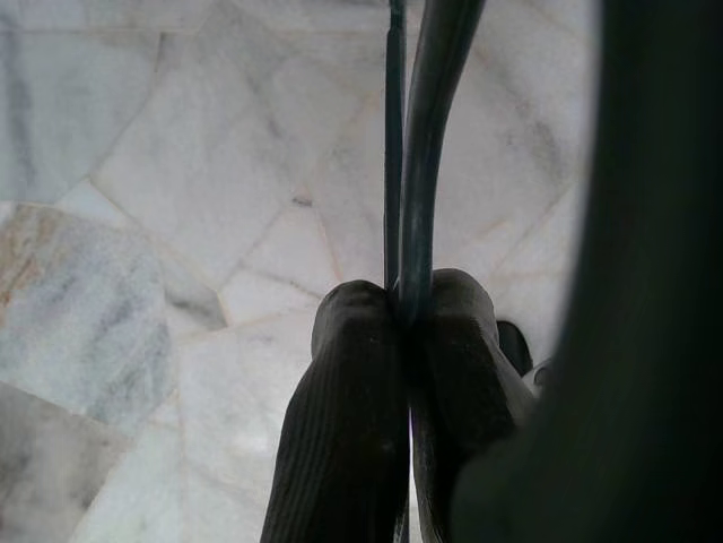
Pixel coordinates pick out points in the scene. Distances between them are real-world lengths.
I'm wondering how far pixel (652,210) is from pixel (501,220). Reply in plain English.
=> It's about 60 cm.
Please report the distance between the lens and pixel (550,95). Reply in plain English.
=> Depth: 65 cm.
How far away does pixel (506,233) sit from the point where this was shot? Reply in plain English.
=> 65 cm or so.
Estimate how far from the lens pixel (501,220) is. Reply in plain English.
=> 65 cm from the camera.
Depth estimate for pixel (652,210), please. Reply in plain English.
=> It's about 8 cm away.
what is distance of pixel (176,175) to the camera
Reply in plain English.
=> 76 cm or so.
